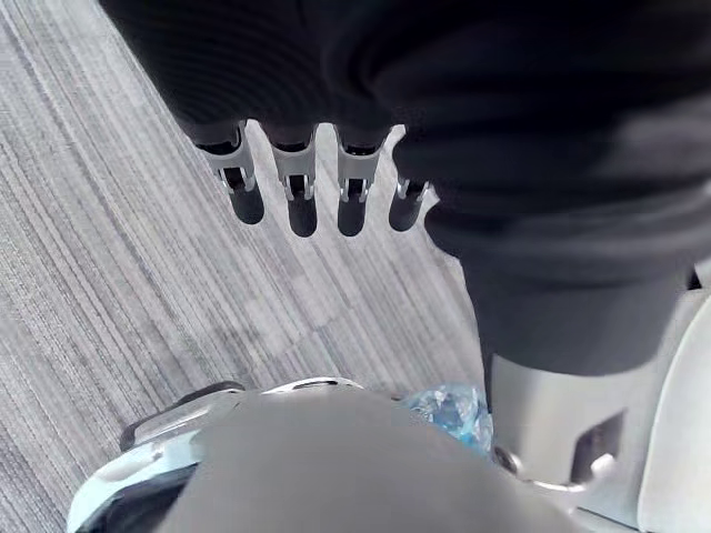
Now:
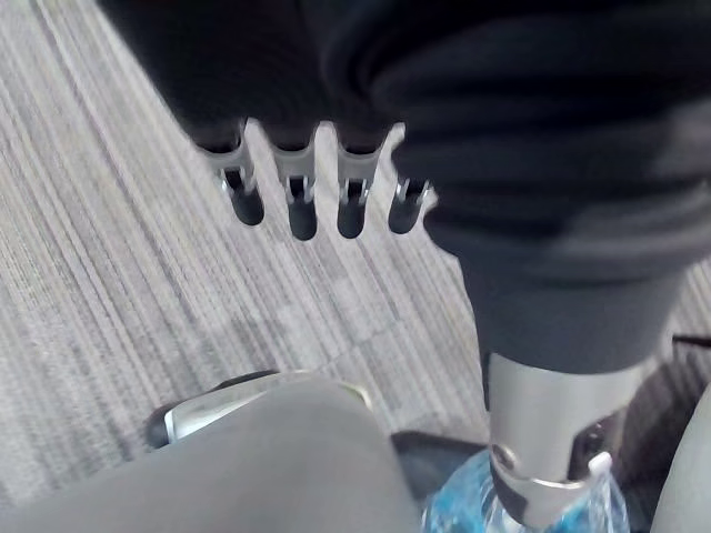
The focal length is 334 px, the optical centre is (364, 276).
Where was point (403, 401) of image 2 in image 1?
[356, 374]
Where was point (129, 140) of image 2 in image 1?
[106, 161]
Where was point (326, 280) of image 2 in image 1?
[286, 277]
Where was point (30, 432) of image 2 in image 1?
[40, 414]
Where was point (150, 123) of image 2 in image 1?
[124, 145]
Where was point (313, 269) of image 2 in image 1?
[275, 268]
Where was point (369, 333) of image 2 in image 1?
[325, 320]
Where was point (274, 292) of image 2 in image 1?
[243, 289]
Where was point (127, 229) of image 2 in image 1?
[110, 240]
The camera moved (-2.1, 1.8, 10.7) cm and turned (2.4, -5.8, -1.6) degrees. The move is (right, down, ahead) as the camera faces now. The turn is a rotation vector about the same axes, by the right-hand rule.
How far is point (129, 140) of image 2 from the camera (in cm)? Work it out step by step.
Match in image 1: (106, 161)
Lens distortion: small
Corrected for the turn = (106, 161) rotated by (-2.4, 5.8, 1.6) degrees = (162, 177)
Shift in y = 177 - 140 = 37 px
Pixels from centre = 177 - 276 = -99 px
Depth = (focal length * move down - pixels from centre * move ahead) / shift = (334 * 1.8 - (-99) * 10.7) / 37 = (601.2 - (-1059.3)) / 37 = 1660.5 / 37 = 44.9 cm
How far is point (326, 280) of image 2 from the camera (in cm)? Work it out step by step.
Match in image 1: (286, 277)
Lens distortion: small
Corrected for the turn = (286, 277) rotated by (-2.4, 5.8, 1.6) degrees = (321, 289)
Shift in y = 289 - 280 = 9 px, too small to triangulate
Depth by eye ≈ 51.3 cm
